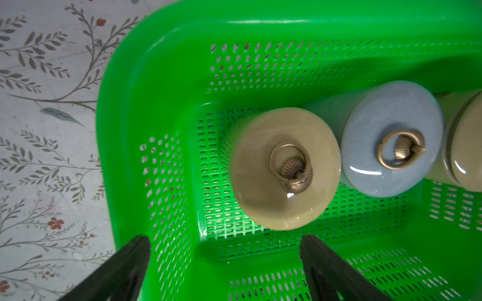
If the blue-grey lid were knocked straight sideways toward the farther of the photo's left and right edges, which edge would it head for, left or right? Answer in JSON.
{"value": "left"}
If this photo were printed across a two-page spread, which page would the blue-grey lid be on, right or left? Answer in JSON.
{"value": "right"}
